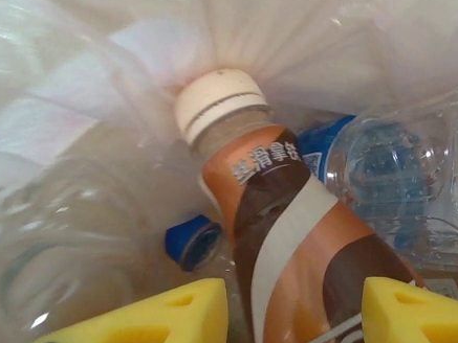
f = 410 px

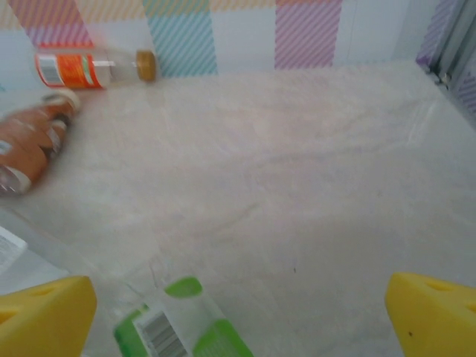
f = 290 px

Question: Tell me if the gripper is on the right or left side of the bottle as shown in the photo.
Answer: right

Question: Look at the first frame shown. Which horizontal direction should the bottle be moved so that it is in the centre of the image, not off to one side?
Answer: left

